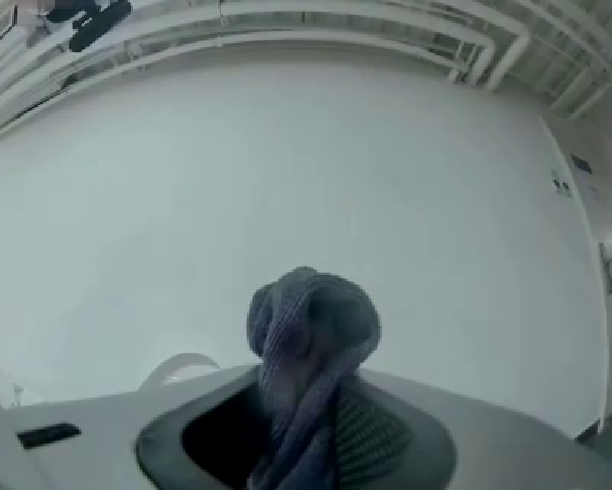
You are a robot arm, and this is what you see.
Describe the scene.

A wide-angle view shows a bunched purple-grey cloth held up at the gripper, in front of a large, plain white wall. White pipes run along the ceiling at the top, and part of a pale casing with a dark opening fills the bottom of the view.

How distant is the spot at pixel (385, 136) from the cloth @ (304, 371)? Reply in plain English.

The real-world distance between the cloth @ (304, 371) and the spot at pixel (385, 136) is approximately 1053 mm.

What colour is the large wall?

The wall is white.

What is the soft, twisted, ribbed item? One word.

Cloth

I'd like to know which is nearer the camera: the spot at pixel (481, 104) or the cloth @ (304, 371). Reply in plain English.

Between the spot at pixel (481, 104) and the cloth @ (304, 371), the one that comes first in depth is the cloth @ (304, 371).

